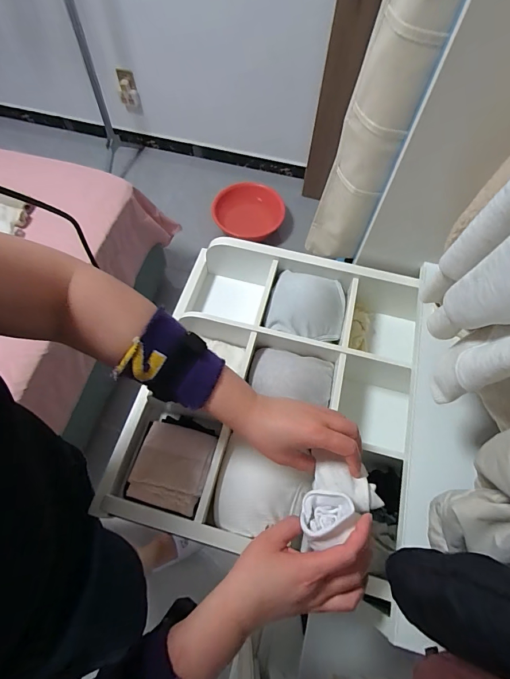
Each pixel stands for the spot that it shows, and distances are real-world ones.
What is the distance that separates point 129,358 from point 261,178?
195.8 cm

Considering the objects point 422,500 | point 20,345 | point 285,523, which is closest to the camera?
point 285,523

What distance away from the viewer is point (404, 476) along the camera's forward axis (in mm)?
462

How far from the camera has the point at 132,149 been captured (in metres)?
2.079

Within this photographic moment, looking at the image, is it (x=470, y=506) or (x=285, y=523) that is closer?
(x=470, y=506)

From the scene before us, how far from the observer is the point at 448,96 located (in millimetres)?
405

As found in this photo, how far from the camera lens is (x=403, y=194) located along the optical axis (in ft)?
1.712

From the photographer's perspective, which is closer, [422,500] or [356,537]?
[356,537]

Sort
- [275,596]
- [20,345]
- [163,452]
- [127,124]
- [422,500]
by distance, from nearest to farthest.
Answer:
1. [275,596]
2. [422,500]
3. [163,452]
4. [20,345]
5. [127,124]

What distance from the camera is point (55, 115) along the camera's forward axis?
2.284m

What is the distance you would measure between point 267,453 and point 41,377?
863 millimetres

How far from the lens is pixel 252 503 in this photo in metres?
0.455

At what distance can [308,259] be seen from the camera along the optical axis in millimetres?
614

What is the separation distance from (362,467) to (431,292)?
0.677 ft

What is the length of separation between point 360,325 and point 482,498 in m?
0.369

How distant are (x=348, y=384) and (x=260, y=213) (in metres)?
1.421

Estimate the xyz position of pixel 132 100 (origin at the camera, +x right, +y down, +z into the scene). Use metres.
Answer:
(-0.652, -1.282, 1.953)

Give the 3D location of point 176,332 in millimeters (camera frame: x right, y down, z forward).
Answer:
(-80, -7, 371)

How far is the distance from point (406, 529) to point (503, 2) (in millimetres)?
527

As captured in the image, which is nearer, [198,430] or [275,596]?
[275,596]

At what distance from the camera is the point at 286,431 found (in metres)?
0.383

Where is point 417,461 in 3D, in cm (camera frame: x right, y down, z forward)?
(20.7, 15.7, 46.7)

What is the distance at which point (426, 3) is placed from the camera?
350mm
